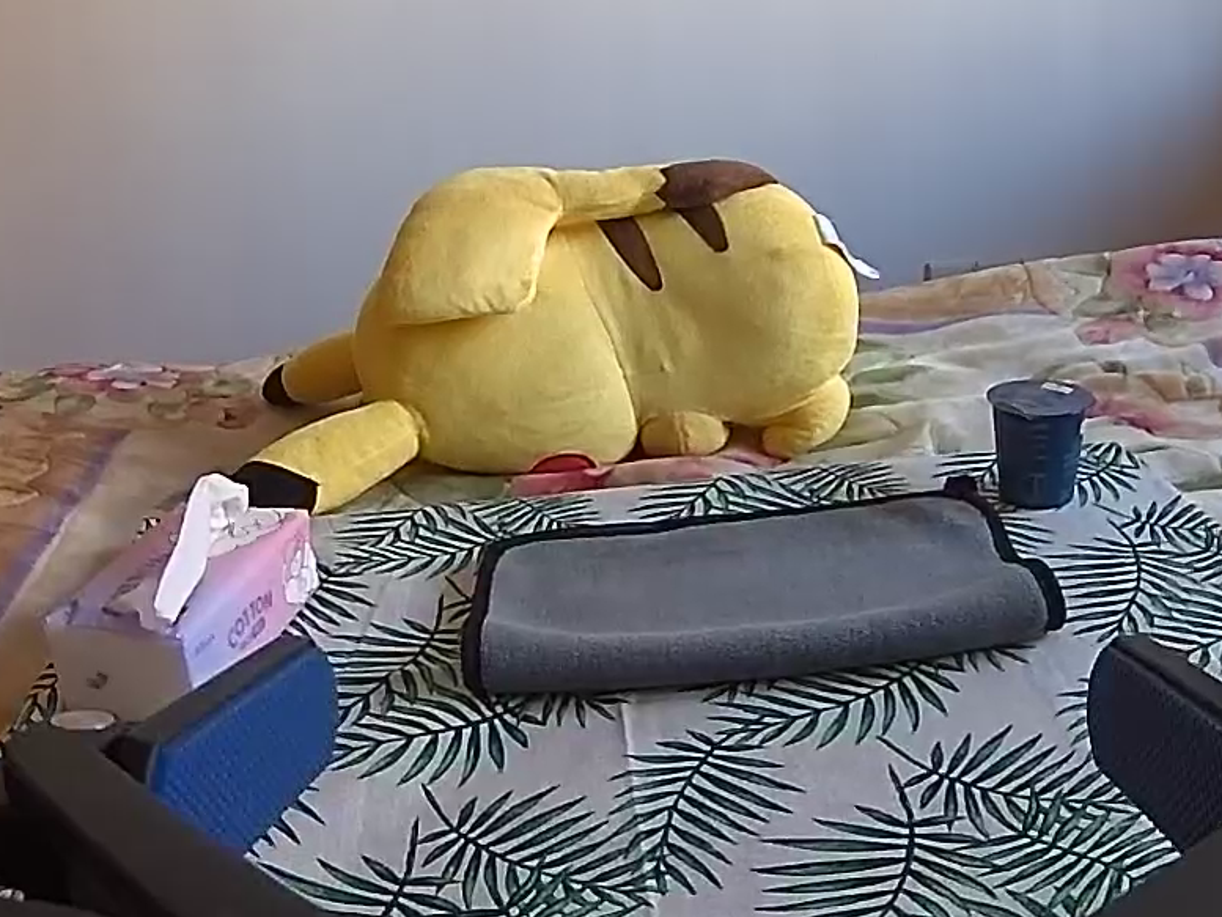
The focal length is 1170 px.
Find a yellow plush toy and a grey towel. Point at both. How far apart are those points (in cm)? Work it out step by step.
Yellow plush toy: pixel (538, 312), depth ≈ 82.0 cm
Grey towel: pixel (879, 581), depth ≈ 59.7 cm
Offset in the image plane ≈ 26.0 cm
Depth offset = 82.0 - 59.7 = 22.3 cm
Distance = sqrt(offset in the image plane^2 + depth offset^2) = sqrt(26.0^2 + 22.3^2) = 34.3 cm
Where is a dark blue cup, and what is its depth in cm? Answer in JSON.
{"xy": [1037, 417], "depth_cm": 67.6}
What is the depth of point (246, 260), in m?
1.794
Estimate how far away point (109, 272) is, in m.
1.772
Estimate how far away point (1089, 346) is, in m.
1.031
